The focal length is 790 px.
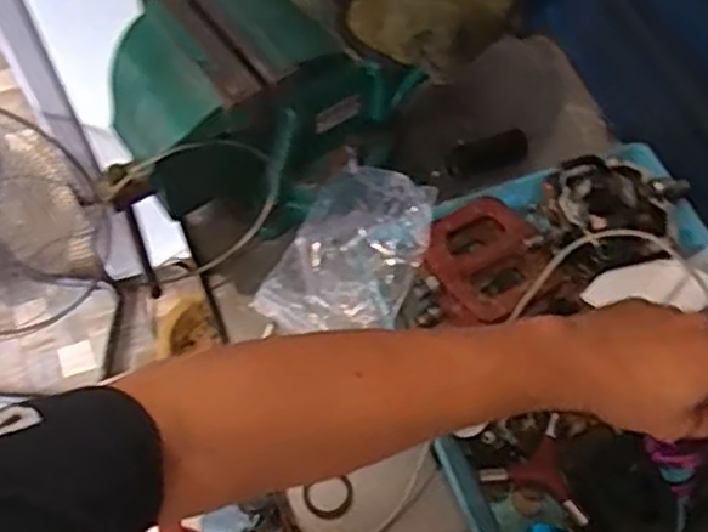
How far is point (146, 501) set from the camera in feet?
1.06

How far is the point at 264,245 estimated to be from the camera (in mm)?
705

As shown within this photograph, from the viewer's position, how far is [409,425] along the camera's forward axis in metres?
0.41

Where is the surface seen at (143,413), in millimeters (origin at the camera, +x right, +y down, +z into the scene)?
(-92, 65, 339)

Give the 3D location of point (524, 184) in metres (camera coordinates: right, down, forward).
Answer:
(0.153, -0.073, 0.715)

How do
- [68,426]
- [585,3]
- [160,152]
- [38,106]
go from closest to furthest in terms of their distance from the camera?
[68,426] < [160,152] < [585,3] < [38,106]

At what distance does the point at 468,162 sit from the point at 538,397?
14.12 inches

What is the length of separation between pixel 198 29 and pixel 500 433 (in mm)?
378

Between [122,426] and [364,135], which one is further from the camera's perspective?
[364,135]

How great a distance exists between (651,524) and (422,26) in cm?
40.8

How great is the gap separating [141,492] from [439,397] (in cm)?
16.0

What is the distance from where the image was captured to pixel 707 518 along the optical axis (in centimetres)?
56.6

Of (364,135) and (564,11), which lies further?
(564,11)

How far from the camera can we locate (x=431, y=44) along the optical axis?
0.63 metres

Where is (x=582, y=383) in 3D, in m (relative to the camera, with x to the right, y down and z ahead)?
(0.128, 0.066, 0.440)

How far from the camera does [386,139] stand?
71.2 cm

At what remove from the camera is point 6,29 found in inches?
45.79

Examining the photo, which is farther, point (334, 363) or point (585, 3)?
point (585, 3)

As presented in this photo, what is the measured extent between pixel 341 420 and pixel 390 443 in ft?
0.12

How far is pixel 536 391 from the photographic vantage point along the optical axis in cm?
43.0

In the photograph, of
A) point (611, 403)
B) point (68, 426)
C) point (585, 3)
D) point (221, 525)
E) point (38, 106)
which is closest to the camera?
point (68, 426)

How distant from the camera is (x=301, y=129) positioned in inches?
25.22

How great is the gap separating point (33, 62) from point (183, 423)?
39.01 inches
